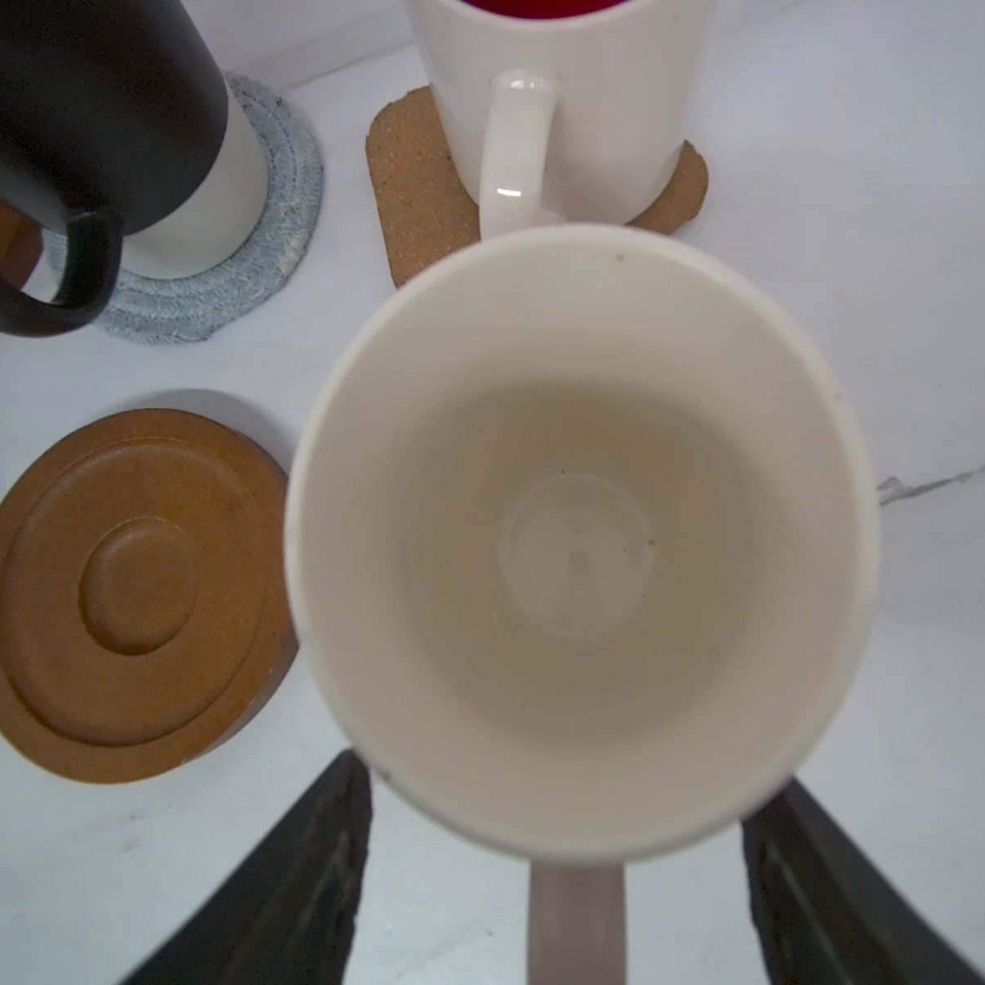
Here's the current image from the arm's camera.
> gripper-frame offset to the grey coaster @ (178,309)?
Left 135 millimeters, up 48 millimeters and forward 136 millimeters.
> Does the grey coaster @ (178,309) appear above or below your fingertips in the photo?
Above.
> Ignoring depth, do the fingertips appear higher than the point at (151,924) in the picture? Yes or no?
Yes.
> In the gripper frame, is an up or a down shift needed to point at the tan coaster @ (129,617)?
Down.
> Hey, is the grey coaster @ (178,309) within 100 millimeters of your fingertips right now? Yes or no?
No.
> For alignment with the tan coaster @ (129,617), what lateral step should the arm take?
Left 136 millimeters.
